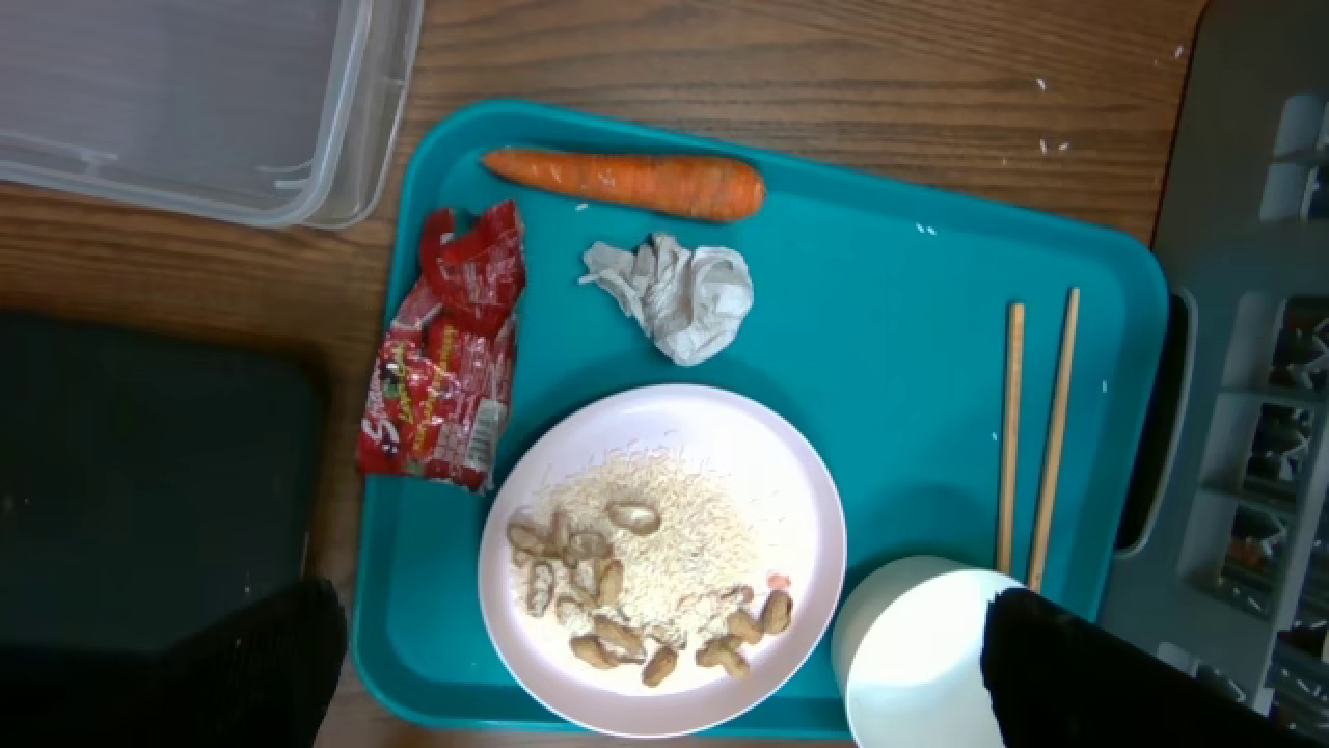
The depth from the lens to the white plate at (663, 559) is 0.339 m.
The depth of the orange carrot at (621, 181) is 0.304 m.
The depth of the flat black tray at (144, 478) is 0.297 m.
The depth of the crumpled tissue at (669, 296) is 0.305 m.
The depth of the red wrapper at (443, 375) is 0.301 m.
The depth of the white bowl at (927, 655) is 0.391 m.
